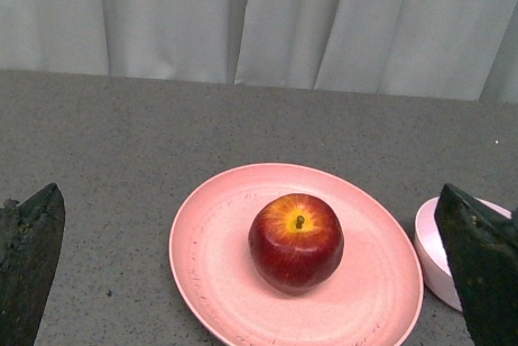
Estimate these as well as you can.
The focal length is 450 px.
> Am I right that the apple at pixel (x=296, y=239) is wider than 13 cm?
Nope
